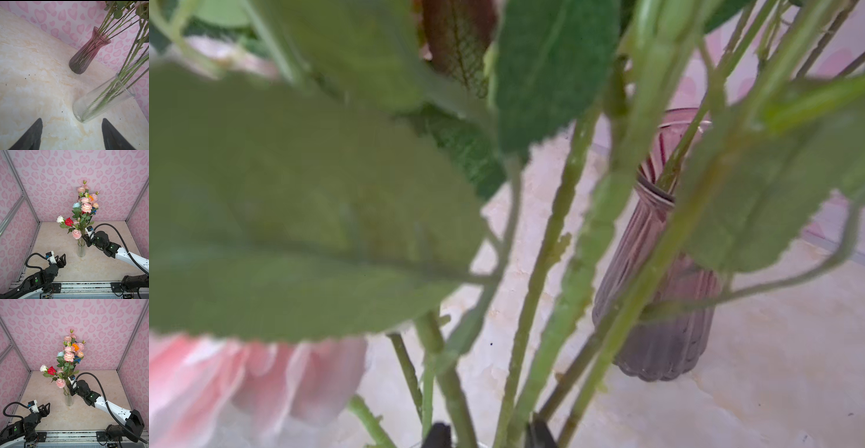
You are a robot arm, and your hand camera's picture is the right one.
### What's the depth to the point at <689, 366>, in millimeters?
359 mm.

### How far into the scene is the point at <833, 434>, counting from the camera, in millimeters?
342 mm.

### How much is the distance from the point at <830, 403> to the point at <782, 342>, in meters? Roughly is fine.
0.06 m.

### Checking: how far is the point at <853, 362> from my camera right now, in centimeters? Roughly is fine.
38 cm.

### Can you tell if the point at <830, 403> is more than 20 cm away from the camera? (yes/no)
Yes.

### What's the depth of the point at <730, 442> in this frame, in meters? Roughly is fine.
0.34 m.

